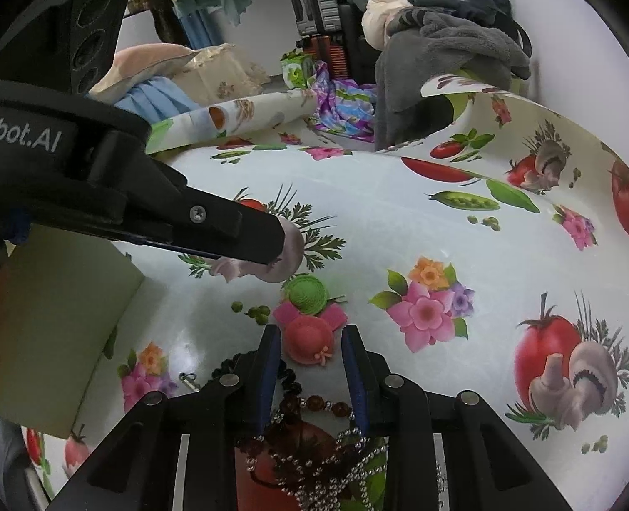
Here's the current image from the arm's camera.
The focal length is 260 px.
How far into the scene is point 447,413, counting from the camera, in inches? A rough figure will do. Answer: 2
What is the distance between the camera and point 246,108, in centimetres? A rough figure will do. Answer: 39
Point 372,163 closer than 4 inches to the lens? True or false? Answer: False.
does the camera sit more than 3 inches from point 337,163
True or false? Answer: True.
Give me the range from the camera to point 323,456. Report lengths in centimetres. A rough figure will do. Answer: 9
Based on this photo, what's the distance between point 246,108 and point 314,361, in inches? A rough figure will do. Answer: 17
